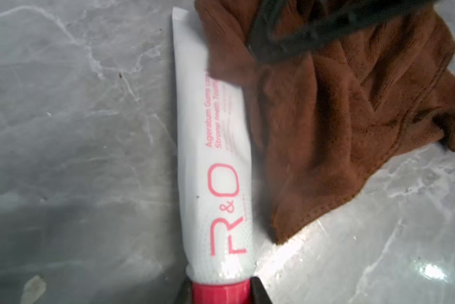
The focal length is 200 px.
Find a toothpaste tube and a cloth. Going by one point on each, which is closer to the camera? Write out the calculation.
Toothpaste tube: pixel (214, 144), depth ≈ 9.5 cm
Cloth: pixel (362, 100), depth ≈ 11.9 cm
Compare the depths: 9.5 < 11.9
Closer: toothpaste tube
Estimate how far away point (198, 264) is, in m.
0.079
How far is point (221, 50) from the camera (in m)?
0.102
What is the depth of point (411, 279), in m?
0.121
